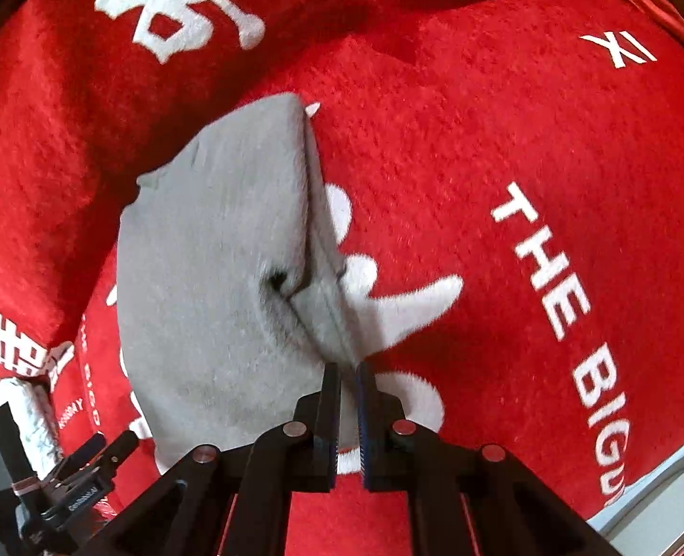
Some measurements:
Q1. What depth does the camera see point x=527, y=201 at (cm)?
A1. The estimated depth of point x=527, y=201 from the camera is 15.8 cm.

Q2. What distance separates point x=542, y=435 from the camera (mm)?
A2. Seen from the camera, point x=542, y=435 lies at a depth of 127 mm.

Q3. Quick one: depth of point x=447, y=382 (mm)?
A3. From where the picture was taken, point x=447, y=382 is about 150 mm away.

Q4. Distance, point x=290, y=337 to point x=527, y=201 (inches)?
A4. The distance of point x=290, y=337 from point x=527, y=201 is about 6.6 in.

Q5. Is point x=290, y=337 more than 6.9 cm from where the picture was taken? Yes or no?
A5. Yes.

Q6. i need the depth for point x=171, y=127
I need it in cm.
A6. The distance from the camera to point x=171, y=127 is 22.0 cm.

